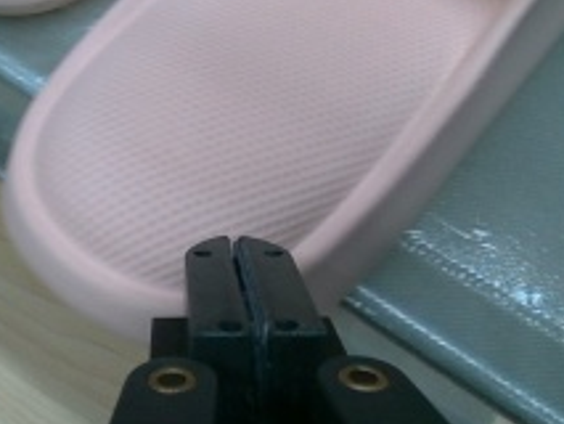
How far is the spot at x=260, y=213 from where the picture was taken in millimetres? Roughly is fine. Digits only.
146
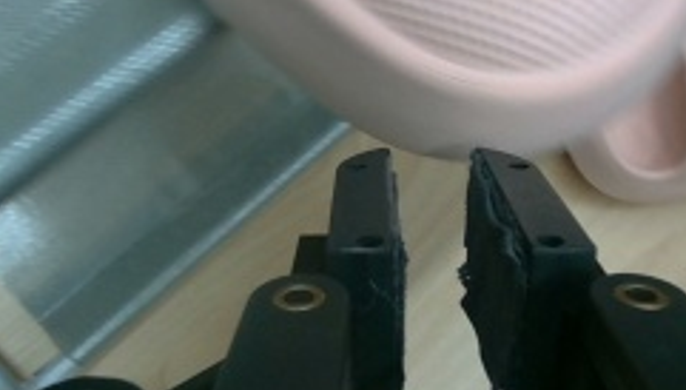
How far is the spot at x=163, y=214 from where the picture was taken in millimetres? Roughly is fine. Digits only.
315
